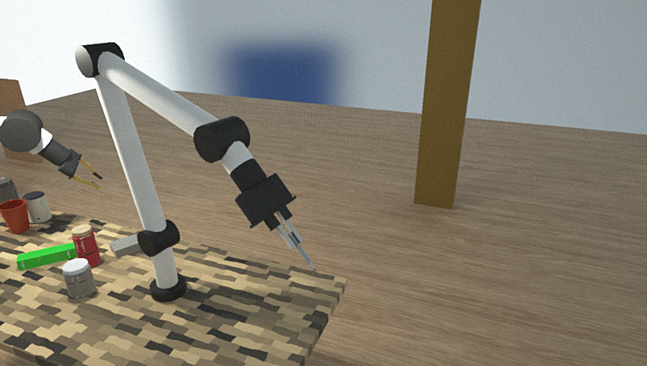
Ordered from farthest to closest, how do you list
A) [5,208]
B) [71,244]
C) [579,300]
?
1. [579,300]
2. [5,208]
3. [71,244]

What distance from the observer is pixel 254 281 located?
52.23 inches

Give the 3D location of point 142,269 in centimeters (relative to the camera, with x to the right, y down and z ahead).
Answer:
(-58.5, 27.9, 138.7)

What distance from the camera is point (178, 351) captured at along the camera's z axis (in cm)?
107.6

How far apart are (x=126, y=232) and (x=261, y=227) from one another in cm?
127.5

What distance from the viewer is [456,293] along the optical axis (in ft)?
7.265

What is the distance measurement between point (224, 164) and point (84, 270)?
682mm

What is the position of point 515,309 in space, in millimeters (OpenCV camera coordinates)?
(936, 620, 2098)

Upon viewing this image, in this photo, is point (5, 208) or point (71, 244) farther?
point (5, 208)

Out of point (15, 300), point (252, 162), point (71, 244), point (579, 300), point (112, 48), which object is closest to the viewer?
point (252, 162)

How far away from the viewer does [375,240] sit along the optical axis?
2.675m

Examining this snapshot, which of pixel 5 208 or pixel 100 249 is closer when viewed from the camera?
pixel 100 249

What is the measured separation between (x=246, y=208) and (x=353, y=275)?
5.286 ft

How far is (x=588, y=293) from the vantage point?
2208 mm

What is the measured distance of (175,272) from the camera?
4.103 ft

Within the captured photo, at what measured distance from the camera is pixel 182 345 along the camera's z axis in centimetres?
109.2

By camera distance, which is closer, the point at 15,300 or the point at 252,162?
the point at 252,162

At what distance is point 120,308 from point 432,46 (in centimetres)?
225.3

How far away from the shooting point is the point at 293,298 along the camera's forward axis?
125.4 cm

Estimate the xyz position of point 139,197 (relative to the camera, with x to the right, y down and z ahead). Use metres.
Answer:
(-0.488, 0.037, 1.139)

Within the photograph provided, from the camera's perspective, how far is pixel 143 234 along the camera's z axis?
45.73 inches

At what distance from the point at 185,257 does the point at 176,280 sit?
19.2 cm

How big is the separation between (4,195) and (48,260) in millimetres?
496
